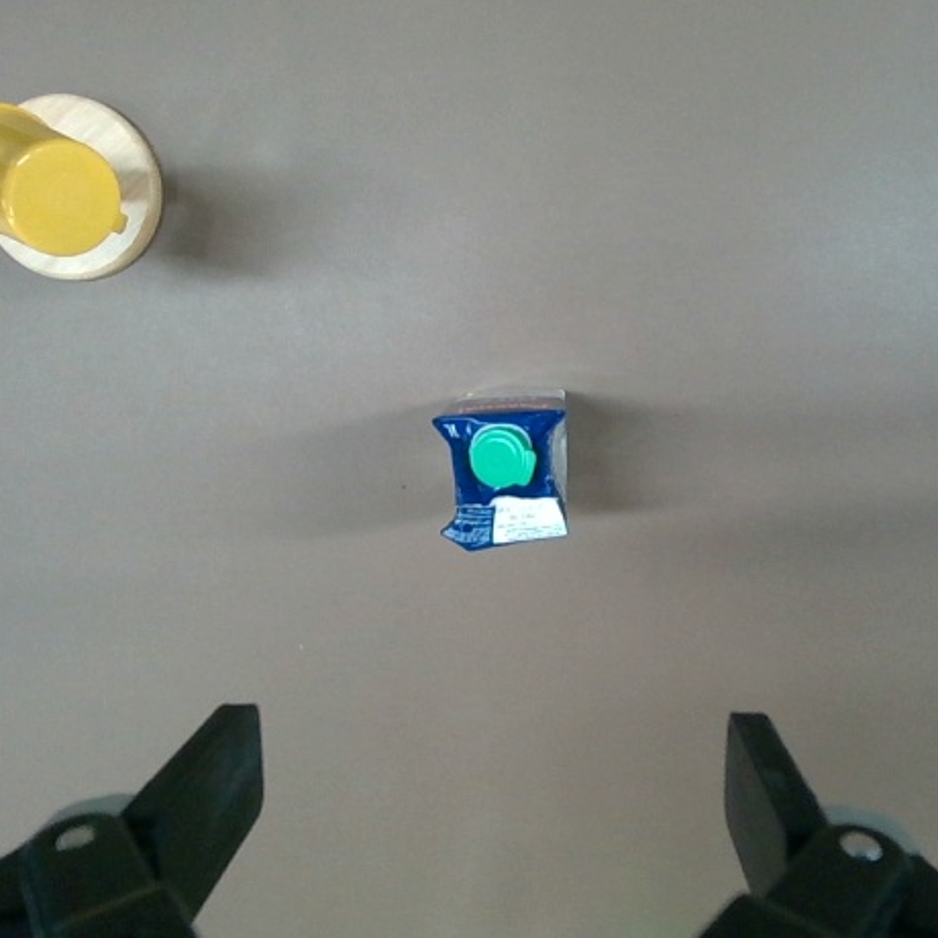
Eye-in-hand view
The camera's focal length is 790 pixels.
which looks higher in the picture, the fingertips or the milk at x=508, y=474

The milk at x=508, y=474

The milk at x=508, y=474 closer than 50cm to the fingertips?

Yes

